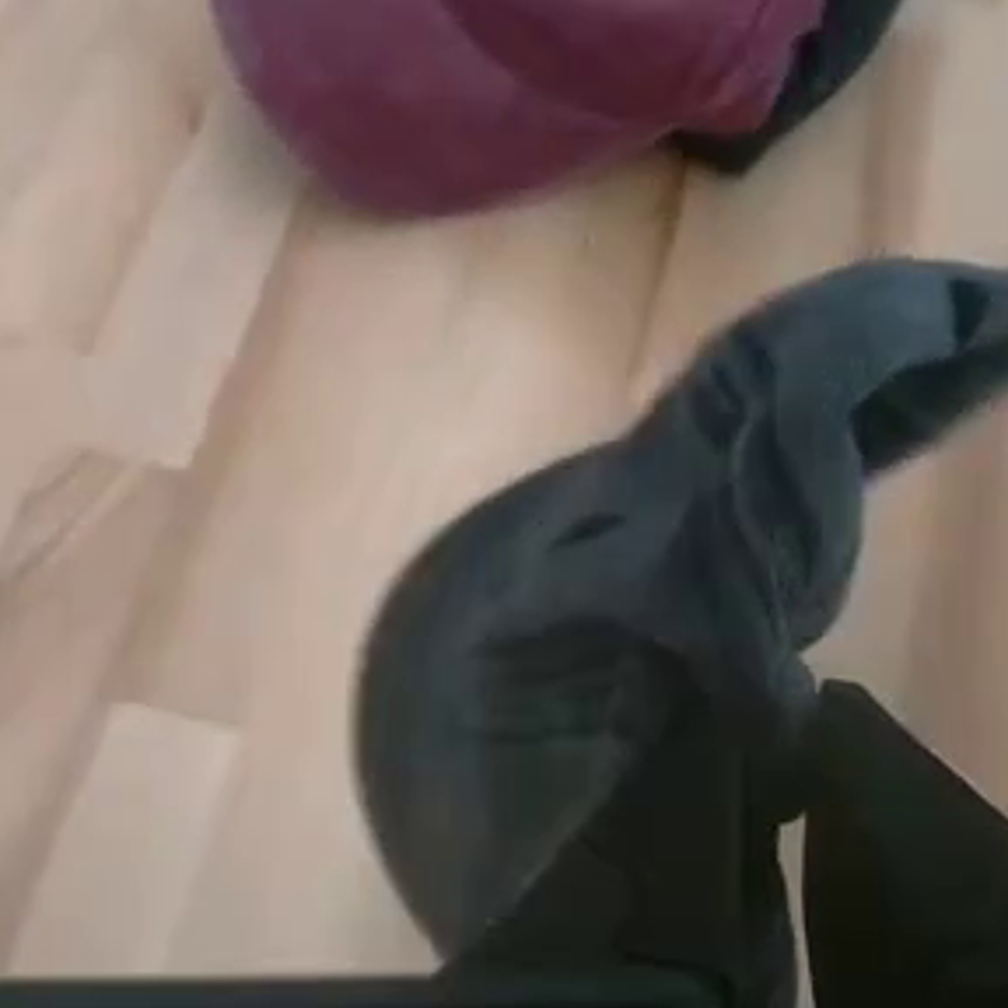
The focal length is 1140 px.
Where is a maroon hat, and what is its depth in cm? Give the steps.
Pixel: (481, 47)
Edges: (236, 61), (789, 61)
Span in pixels = 789 - 236 = 553 px
Physical span ~ 18.8 cm
Distance from the camera = focal length * physical span / span in pixels = 1140 * 18.8 / 553 = 38.8 cm
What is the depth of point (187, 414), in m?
0.385
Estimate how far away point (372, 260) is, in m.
0.416
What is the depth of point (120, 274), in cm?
40.0
